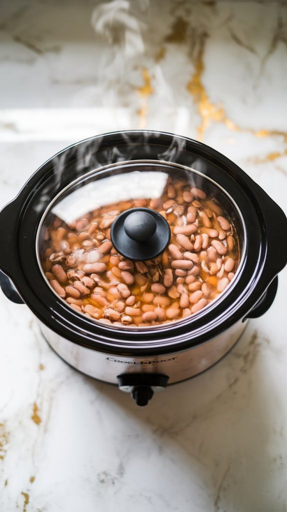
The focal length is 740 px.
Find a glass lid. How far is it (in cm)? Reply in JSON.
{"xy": [141, 243], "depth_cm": 86.8}
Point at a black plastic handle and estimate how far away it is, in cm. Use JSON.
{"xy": [264, 300], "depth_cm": 94.3}
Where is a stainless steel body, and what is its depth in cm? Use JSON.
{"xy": [144, 364], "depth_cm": 88.8}
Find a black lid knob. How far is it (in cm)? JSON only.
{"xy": [140, 234], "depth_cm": 84.1}
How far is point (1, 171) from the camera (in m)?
1.175
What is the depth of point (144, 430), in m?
1.034
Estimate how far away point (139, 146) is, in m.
0.937
